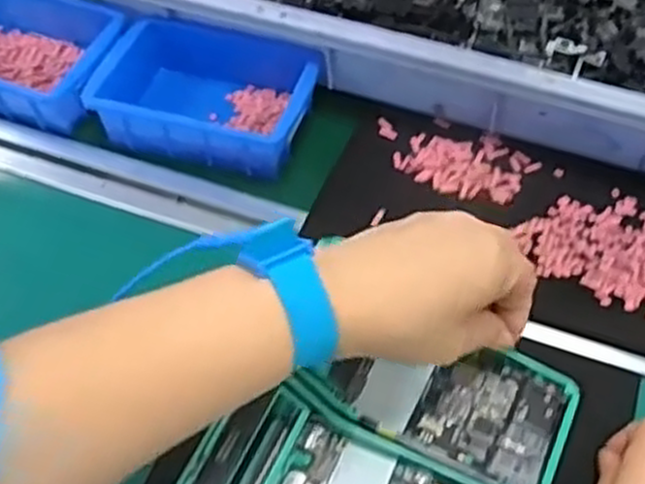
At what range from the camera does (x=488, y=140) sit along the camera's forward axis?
0.55 meters

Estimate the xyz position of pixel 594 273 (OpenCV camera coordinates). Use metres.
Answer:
(0.179, 0.021, 0.485)

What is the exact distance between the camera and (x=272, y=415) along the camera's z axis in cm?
38.6

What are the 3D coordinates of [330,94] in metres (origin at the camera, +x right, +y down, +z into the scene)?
(0.007, -0.114, 0.580)

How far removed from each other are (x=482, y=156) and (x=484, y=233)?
7.57 inches

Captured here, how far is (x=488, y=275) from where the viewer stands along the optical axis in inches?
14.09

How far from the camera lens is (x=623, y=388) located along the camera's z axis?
0.44m

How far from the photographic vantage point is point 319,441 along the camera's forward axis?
1.356 ft

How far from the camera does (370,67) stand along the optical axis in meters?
0.56

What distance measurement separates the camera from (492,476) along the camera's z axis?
409 mm

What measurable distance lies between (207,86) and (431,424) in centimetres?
32.0

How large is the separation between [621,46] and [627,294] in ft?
0.67

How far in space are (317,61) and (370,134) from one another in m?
0.07

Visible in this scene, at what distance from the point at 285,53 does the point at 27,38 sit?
0.21 meters

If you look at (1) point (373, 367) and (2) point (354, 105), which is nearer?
(1) point (373, 367)

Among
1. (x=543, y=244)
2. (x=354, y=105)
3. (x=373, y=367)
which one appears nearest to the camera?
(x=373, y=367)

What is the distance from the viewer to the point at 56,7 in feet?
2.06

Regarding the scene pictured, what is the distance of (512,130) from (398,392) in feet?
0.70

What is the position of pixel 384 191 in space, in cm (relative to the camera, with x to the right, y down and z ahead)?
(4.5, -3.6, 53.5)

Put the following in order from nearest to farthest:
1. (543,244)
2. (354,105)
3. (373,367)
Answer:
(373,367) → (543,244) → (354,105)

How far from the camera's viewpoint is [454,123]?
1.857 feet
